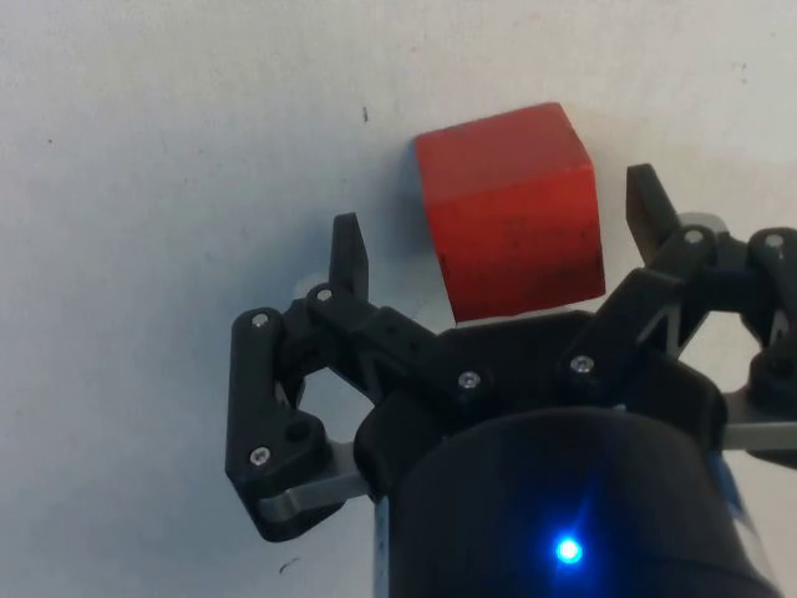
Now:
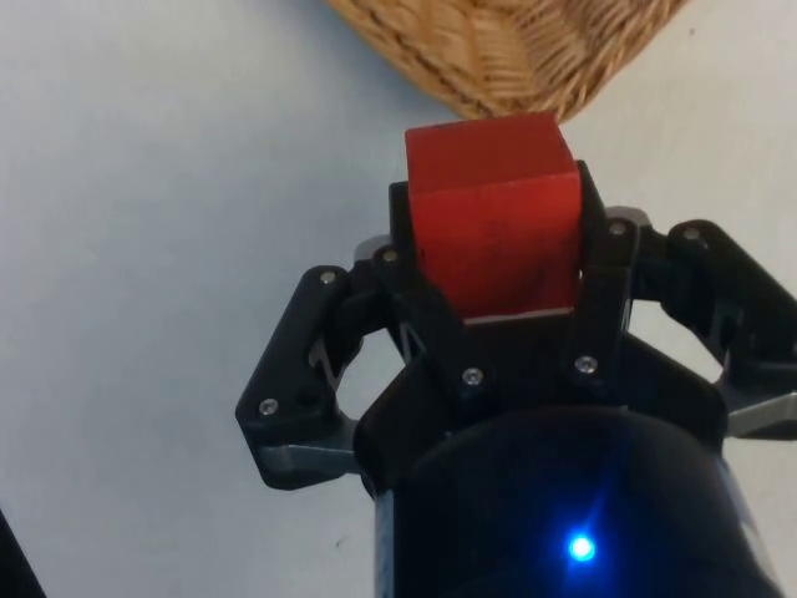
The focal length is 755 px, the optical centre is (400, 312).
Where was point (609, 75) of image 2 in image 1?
out of view
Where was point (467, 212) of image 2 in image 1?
moved
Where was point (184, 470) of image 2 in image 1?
[55, 475]
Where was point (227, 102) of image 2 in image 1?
out of view
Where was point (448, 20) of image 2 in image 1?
out of view
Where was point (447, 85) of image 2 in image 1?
out of view
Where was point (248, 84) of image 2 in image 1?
out of view
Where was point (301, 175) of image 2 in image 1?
out of view
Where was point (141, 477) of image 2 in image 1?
out of view
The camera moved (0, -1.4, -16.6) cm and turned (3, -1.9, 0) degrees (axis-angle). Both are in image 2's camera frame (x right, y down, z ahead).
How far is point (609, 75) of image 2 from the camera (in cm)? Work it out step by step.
In image 1: out of view, so can't triangulate
Depth by eye: about 31.6 cm
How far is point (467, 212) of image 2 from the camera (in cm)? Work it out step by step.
In image 1: it moved, so can't triangulate
Depth by eye: about 18.2 cm
